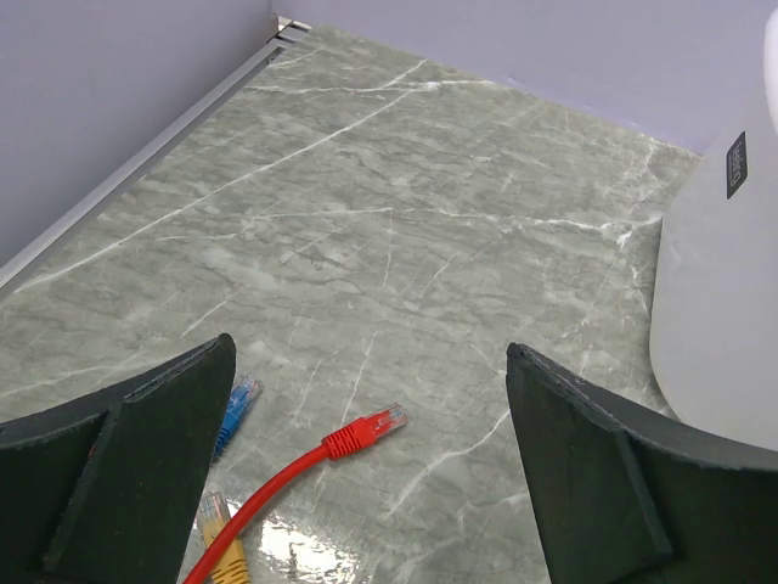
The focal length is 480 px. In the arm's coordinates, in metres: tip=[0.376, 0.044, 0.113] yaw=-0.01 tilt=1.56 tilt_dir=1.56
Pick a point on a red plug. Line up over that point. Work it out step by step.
Red plug: at (360, 434)
Going straight down, the gripper lands at: (342, 452)
Gap right in the image ≈ 0.007 m
Gap up in the image ≈ 0.008 m
Image right, in the arm's axes = (cos(yaw), sin(yaw)) = (cos(-0.01), sin(-0.01)) = (1.000, -0.010)
Image up, in the arm's axes = (-sin(yaw), cos(yaw)) = (0.010, 1.000)
Move = gap right * image right + gap up * image up = 0.007 * (1.000, -0.010) + 0.008 * (0.010, 1.000) = (0.007, 0.008) m
New position = tip + move = (0.376, 0.044) + (0.007, 0.008) = (0.383, 0.052) m
Length of the move = sqrt(0.007^2 + 0.008^2) = 0.011 m
Lined up before moving (within 0.02 m)? 0.011 < 0.02, so yes
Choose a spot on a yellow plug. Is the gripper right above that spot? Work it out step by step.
Yellow plug: at (234, 565)
Going straight down, the gripper lands at: (342, 452)
Gap right in the image ≈ -0.040 m
Gap up in the image ≈ -0.047 m
Image right, in the arm's axes = (cos(yaw), sin(yaw)) = (cos(-0.01), sin(-0.01)) = (1.000, -0.010)
Image up, in the arm's axes = (-sin(yaw), cos(yaw)) = (0.010, 1.000)
Move = gap right * image right + gap up * image up = -0.040 * (1.000, -0.010) + (-0.047) * (0.010, 1.000) = (-0.040, -0.047) m
New position = tip + move = (0.376, 0.044) + (-0.040, -0.047) = (0.336, -0.003) m
Length of the move = sqrt((-0.040)^2 + (-0.047)^2) = 0.062 m
Lined up (within 0.02 m)? 0.062 >= 0.02, so no
